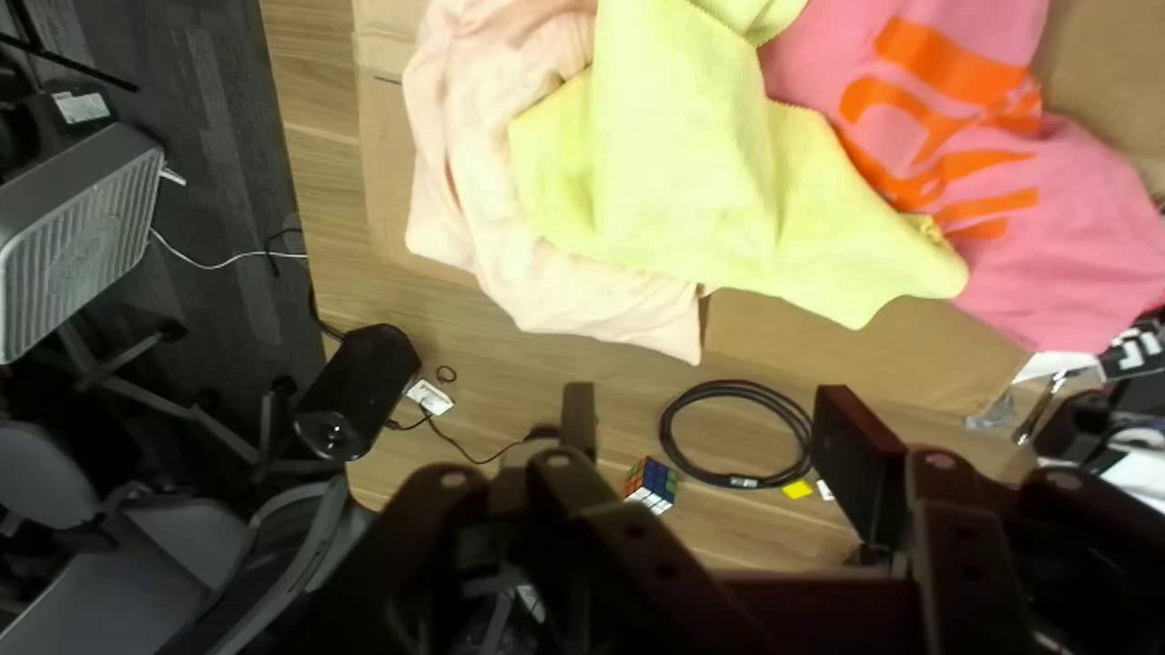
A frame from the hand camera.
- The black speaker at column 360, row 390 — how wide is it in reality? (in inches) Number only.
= 4
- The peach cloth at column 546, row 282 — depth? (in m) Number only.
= 0.40
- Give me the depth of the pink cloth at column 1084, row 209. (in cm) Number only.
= 34
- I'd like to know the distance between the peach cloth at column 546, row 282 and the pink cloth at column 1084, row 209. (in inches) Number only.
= 11
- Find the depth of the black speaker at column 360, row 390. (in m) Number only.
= 0.89
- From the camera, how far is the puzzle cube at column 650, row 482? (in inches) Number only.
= 39
